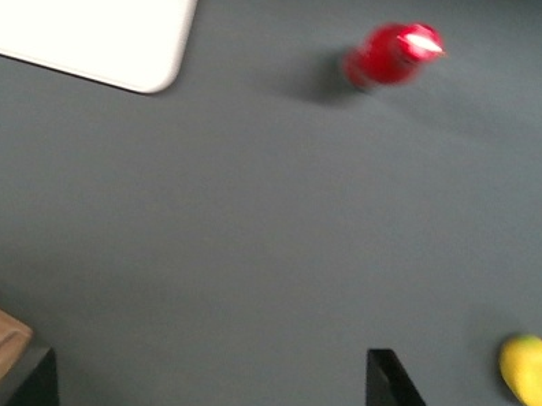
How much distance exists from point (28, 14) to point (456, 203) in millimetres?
507

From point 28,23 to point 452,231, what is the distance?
514mm

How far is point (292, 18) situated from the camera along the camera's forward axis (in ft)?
1.813

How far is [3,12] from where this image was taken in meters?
0.535

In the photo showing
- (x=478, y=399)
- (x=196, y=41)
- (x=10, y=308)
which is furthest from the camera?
(x=478, y=399)

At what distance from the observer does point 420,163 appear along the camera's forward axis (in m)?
0.584

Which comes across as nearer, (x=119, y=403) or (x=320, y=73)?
(x=320, y=73)

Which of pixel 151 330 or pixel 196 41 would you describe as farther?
pixel 151 330

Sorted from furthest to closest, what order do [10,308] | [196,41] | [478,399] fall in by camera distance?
[478,399], [10,308], [196,41]

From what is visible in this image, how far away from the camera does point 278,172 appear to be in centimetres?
57.8

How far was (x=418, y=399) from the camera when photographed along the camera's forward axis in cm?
11.4

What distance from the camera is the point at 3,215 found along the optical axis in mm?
571

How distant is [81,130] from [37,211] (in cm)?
10.4

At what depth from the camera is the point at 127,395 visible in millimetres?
612

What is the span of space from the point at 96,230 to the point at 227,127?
0.186 m

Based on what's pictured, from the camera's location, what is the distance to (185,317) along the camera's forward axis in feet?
1.968

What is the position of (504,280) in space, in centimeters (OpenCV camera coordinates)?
(26.1, 8.7, 61.0)

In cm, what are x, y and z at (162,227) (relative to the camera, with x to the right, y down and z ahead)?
(-12.1, 2.7, 58.2)

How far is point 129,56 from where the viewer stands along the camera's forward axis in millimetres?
549

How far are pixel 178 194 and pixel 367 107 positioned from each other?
0.226m

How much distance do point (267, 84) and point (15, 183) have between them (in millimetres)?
299

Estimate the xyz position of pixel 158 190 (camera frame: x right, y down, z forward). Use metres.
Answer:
(-0.125, -0.014, 0.575)
